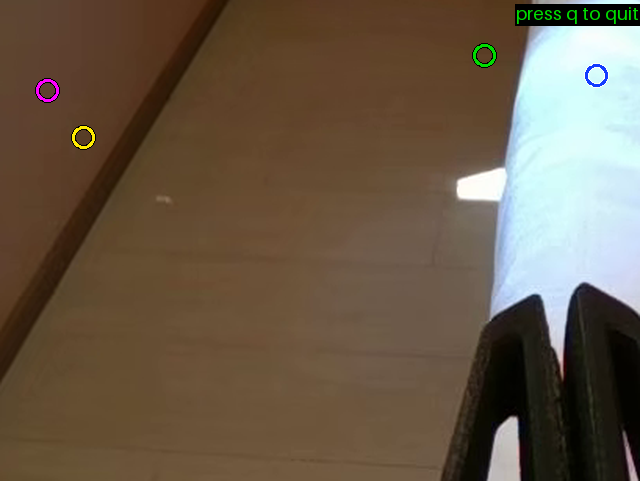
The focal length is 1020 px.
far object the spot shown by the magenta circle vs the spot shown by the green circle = the spot shown by the green circle
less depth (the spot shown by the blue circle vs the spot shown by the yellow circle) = the spot shown by the blue circle
